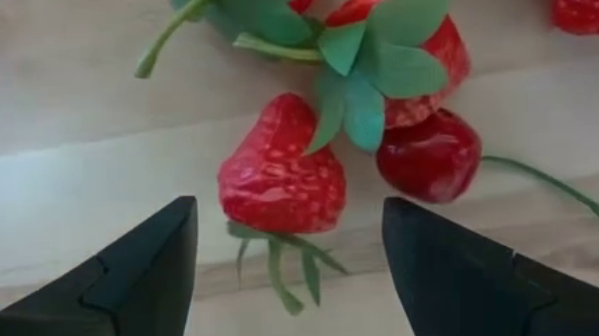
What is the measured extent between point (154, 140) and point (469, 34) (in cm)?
8.8

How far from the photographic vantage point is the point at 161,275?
73mm

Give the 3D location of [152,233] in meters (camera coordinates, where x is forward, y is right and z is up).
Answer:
(0.081, -0.027, -0.012)

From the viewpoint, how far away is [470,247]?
8.1cm

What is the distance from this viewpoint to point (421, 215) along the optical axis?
96 mm

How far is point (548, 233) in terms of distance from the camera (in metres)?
0.133

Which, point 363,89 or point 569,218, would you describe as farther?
point 569,218

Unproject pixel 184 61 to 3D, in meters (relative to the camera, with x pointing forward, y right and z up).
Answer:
(0.118, -0.031, 0.029)

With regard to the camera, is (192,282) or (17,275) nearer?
(192,282)

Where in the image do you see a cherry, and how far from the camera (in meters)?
[428,154], 0.109 meters

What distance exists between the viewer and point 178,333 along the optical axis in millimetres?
87

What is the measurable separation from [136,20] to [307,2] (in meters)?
0.051

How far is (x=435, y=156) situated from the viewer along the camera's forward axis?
0.109 m

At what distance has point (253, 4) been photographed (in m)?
0.087

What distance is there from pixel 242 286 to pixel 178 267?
60 mm

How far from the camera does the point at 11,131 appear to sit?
4.96 inches
